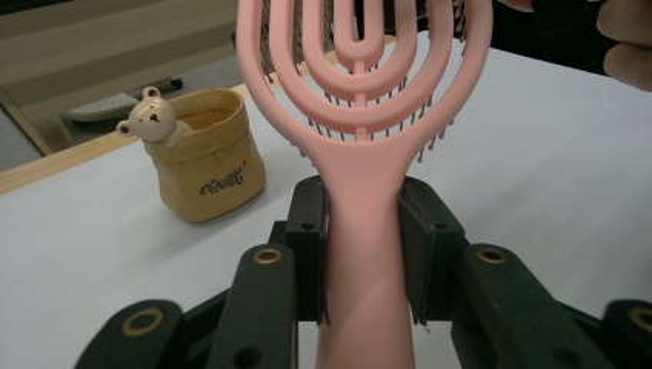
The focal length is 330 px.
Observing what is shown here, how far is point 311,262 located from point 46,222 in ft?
1.063

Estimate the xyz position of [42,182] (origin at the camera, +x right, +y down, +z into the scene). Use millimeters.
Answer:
(-288, -3, 335)

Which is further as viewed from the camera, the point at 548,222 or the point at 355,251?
the point at 548,222

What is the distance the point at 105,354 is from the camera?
1.91 inches

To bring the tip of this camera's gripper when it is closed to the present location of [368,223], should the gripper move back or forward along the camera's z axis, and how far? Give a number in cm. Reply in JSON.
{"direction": "back", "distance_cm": 3.3}

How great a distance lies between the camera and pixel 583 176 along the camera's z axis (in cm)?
26.0

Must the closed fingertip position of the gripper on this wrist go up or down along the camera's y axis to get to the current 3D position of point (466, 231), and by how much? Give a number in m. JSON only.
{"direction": "down", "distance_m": 0.025}

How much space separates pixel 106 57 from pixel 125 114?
0.609 meters

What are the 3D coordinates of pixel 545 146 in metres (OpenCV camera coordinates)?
(0.192, -0.033, 0.291)

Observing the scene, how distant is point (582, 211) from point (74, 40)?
144.3 cm

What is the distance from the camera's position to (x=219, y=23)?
1377mm

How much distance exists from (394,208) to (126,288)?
0.219m

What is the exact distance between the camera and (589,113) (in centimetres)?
32.2

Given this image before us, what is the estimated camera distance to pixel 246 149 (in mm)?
253

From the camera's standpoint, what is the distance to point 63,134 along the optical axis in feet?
5.030

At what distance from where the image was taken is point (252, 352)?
0.152 ft

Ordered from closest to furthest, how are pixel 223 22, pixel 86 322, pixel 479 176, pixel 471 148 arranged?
pixel 86 322 → pixel 479 176 → pixel 471 148 → pixel 223 22

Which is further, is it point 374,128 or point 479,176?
point 479,176

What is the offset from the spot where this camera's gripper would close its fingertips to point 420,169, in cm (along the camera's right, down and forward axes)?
(7.1, -2.0, 17.2)

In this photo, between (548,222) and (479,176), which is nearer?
(548,222)

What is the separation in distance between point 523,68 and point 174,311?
18.61 inches

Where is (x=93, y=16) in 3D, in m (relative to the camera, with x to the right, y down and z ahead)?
(-0.787, -0.568, 1.115)

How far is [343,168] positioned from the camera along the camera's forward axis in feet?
0.274

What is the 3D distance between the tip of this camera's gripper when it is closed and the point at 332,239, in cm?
3.3

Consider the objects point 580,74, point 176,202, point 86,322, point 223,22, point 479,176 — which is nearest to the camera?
point 86,322

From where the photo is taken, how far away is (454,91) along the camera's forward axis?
8.5cm

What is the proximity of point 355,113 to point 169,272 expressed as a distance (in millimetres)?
206
